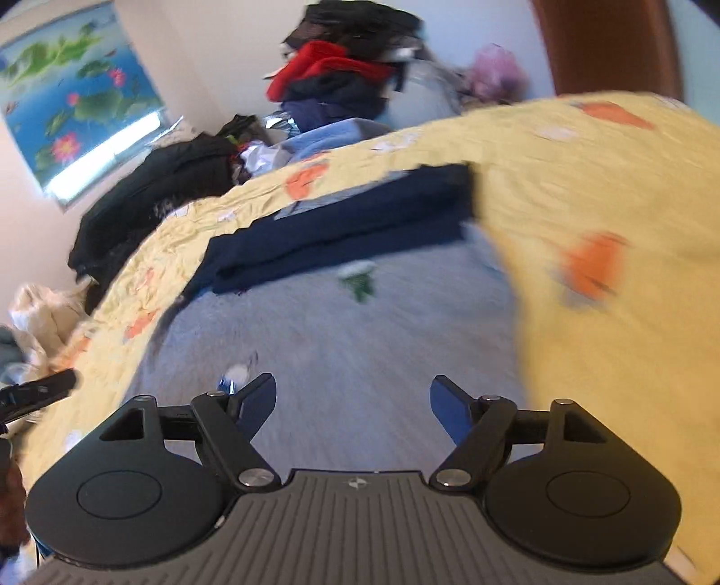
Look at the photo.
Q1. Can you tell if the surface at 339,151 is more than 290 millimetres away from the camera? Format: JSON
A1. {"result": true}

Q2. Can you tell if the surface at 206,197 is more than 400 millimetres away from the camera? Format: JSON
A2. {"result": true}

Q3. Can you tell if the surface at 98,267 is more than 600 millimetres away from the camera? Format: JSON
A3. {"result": true}

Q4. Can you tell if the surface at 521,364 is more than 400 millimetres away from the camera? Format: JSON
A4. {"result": false}

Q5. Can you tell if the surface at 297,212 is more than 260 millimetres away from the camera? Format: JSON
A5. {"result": true}

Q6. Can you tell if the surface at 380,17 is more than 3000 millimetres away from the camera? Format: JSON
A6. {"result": false}

